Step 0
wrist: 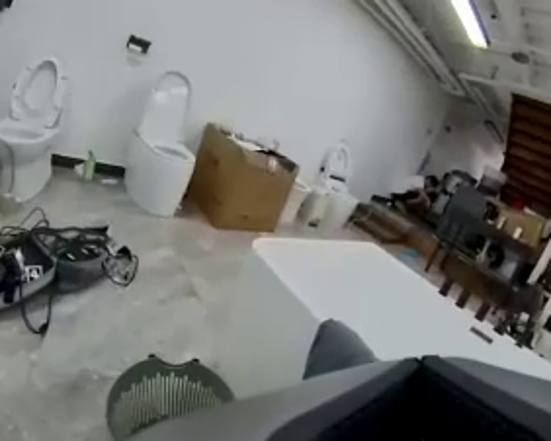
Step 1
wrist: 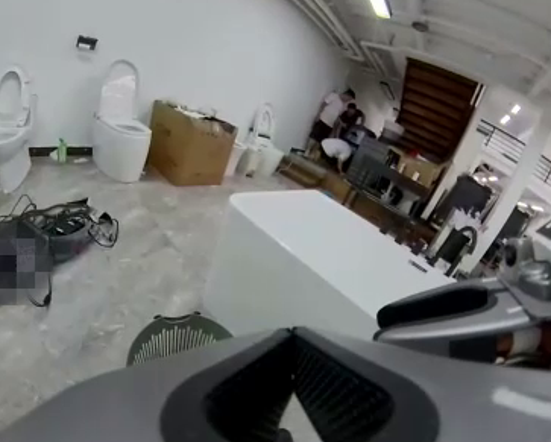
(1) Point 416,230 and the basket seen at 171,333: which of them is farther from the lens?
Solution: Point 416,230.
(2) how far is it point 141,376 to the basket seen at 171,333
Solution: 0.72 m.
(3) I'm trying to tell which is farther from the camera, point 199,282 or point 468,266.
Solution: Point 468,266.
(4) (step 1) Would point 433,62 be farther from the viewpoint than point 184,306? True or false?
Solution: True.
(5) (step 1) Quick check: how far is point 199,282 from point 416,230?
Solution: 3.13 m.
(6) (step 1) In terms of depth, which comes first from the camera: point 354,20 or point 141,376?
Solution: Point 141,376.
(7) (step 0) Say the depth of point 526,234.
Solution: 2.48 m.
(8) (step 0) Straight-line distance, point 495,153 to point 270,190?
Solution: 4.78 m.
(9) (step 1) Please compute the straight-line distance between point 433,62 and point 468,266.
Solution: 3.07 m.
